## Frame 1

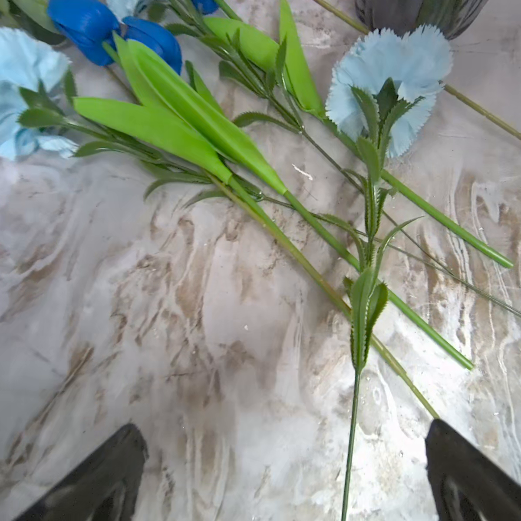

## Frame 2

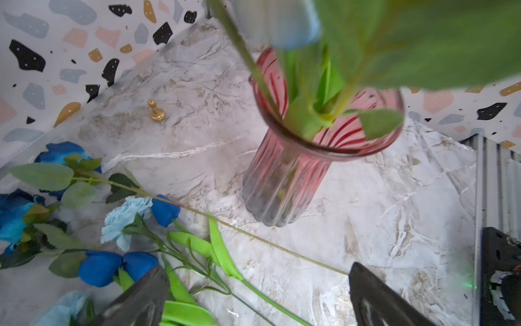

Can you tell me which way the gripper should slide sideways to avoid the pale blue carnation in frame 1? Left
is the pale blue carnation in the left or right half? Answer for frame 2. Left
